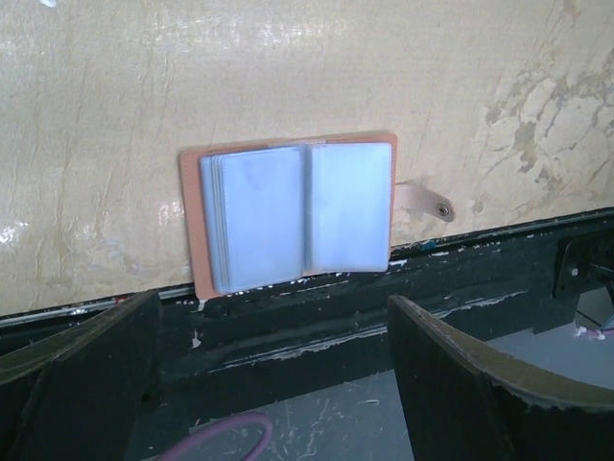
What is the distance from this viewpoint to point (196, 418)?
0.317 m

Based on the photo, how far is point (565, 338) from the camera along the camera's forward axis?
50.0 centimetres

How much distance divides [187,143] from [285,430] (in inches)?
10.23

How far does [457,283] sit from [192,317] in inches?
9.71

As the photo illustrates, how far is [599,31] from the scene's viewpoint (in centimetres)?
36.8

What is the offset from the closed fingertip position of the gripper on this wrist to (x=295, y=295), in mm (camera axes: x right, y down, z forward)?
(3, 25, 176)

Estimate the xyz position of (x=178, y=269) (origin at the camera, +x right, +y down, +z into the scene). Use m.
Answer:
(-0.088, 0.027, 0.281)

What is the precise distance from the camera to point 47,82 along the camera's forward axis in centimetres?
21.6

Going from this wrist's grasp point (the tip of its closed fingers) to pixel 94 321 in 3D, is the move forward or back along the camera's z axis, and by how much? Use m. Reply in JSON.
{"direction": "back", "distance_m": 0.040}

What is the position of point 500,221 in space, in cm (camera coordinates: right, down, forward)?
(18.4, -0.9, 39.7)

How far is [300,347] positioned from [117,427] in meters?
0.239

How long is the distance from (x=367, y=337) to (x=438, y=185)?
144 millimetres

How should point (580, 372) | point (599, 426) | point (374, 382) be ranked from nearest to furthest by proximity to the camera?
point (599, 426) → point (374, 382) → point (580, 372)

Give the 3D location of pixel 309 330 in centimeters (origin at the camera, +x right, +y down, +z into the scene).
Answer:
(0.2, 8.3, 34.0)

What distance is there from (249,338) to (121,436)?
21.1 centimetres

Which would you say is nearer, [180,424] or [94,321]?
[94,321]

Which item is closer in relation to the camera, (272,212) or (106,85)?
(106,85)

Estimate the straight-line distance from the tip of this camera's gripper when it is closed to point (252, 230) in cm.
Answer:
13.6

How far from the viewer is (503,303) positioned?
428 mm

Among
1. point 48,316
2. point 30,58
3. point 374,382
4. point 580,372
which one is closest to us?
point 30,58

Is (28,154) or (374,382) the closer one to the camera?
(28,154)

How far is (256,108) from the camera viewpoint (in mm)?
267

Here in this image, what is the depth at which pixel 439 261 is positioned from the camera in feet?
1.233

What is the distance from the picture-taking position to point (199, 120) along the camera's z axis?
254 mm

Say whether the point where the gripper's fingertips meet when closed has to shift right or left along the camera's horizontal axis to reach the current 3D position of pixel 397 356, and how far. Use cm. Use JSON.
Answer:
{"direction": "right", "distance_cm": 4.2}

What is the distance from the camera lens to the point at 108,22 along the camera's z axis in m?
0.219

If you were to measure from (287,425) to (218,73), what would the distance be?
0.292 m
